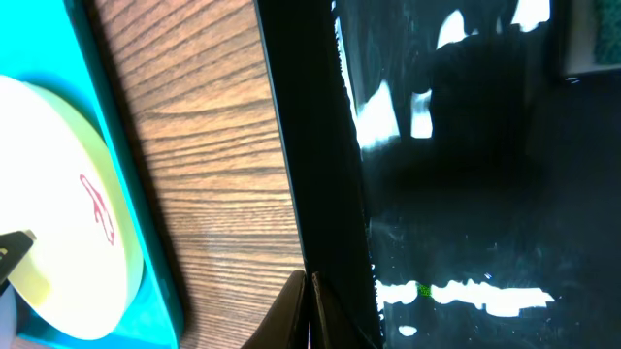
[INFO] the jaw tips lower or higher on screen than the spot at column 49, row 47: Lower
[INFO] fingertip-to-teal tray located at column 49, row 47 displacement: Left by 15.9 cm, up by 6.2 cm, forward by 13.2 cm
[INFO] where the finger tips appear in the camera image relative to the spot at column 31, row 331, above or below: Above
